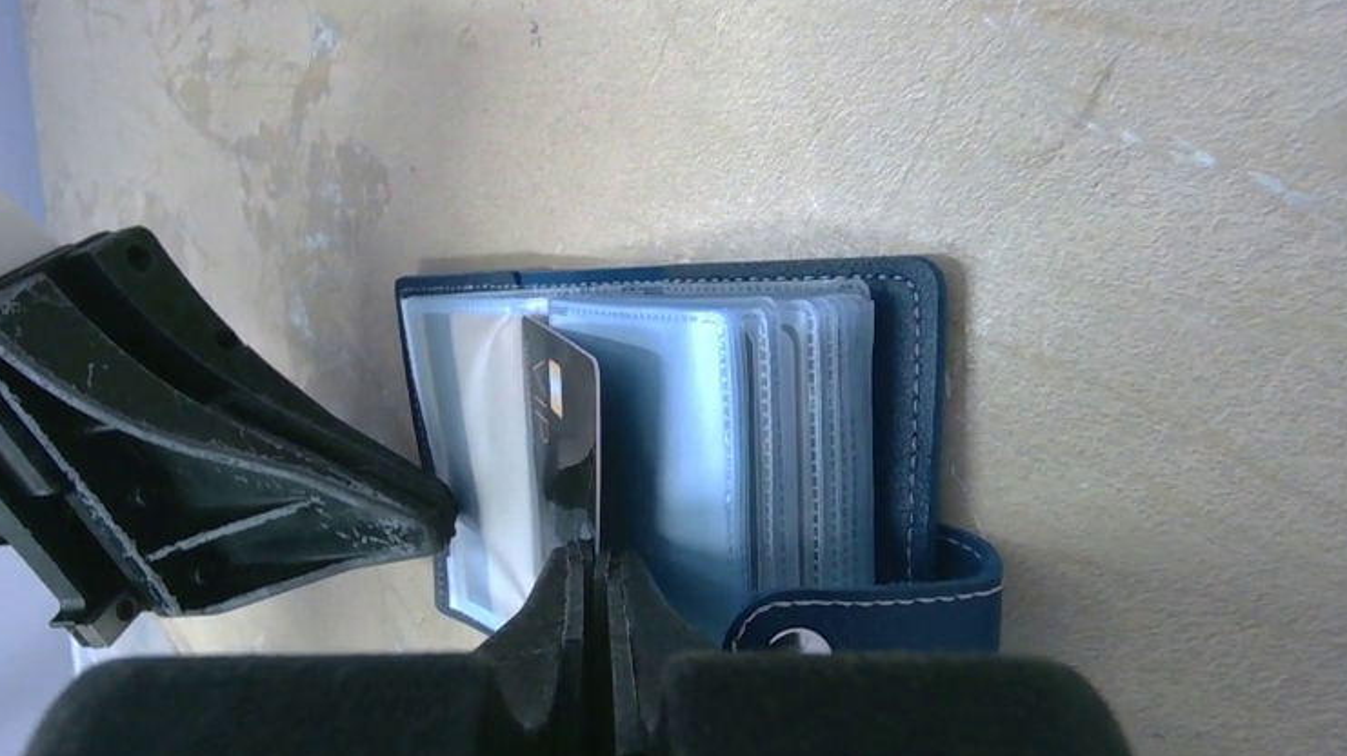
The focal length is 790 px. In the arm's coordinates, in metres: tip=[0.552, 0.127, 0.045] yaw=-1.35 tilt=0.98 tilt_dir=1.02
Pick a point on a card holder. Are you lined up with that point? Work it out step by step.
Card holder: at (931, 604)
Going straight down, the gripper lands at: (700, 540)
Gap right in the image ≈ 0.058 m
Gap up in the image ≈ 0.008 m, ignoring height (the point only appears below the landing spot because of the viewpoint)
Image right, in the arm's axes = (cos(yaw), sin(yaw)) = (cos(-1.35), sin(-1.35)) = (0.219, -0.976)
Image up, in the arm's axes = (-sin(yaw), cos(yaw)) = (0.976, 0.219)
Move = gap right × image right + gap up × image up = 0.058 × (0.219, -0.976) + 0.008 × (0.976, 0.219) = (0.021, -0.055) m
New position = tip + move = (0.552, 0.127) + (0.021, -0.055) = (0.573, 0.072) m
Distance to move = √(0.021² + (-0.055)²) = 0.059 m
Lined up (within 0.02 m)? 0.059 ≥ 0.02, so no
